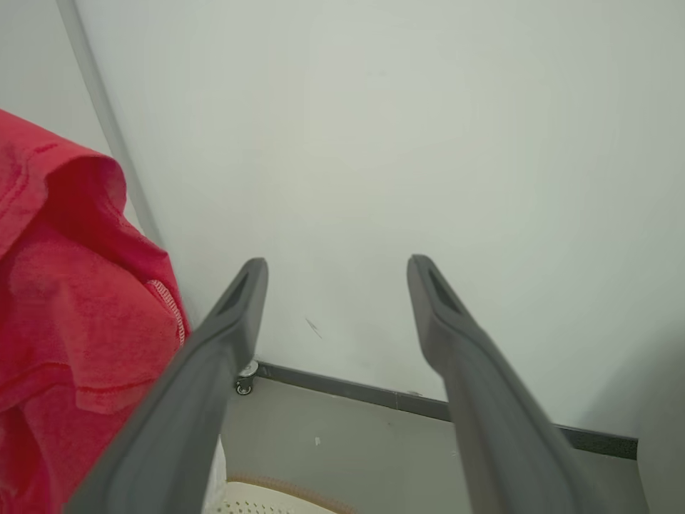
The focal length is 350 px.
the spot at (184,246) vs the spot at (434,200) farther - the spot at (184,246)
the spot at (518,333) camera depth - 54 cm
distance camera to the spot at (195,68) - 54 cm
